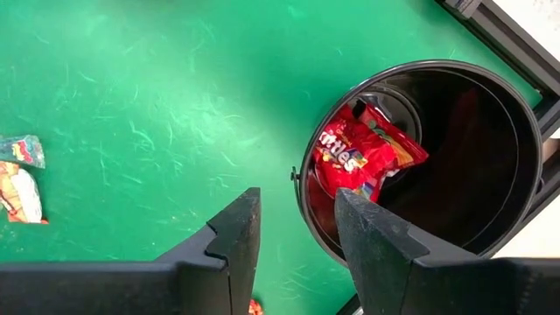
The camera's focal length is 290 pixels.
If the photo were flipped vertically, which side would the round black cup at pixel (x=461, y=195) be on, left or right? Right
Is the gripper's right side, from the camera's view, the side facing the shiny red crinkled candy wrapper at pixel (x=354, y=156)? Yes
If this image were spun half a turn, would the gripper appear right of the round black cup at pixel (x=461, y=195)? Yes
